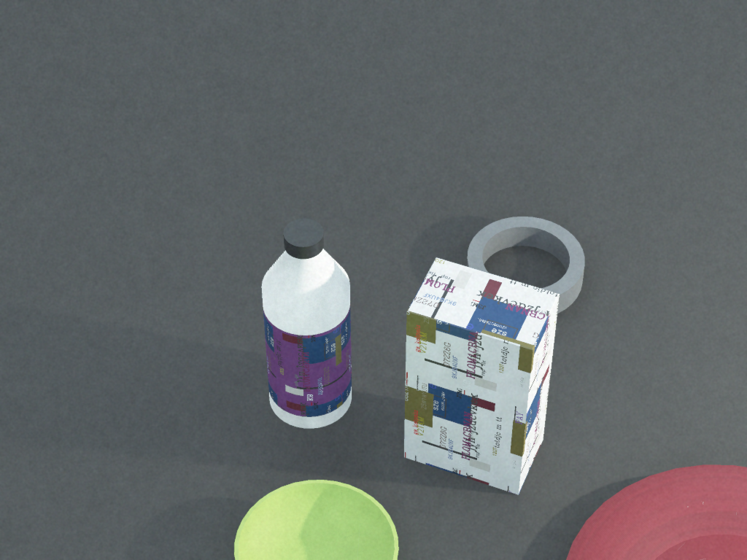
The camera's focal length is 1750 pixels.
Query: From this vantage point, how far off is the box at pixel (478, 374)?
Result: About 1.29m from the camera.
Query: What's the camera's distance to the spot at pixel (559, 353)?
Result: The depth is 1.47m.
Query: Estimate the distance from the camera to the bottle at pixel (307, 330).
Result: 1.33m or so.
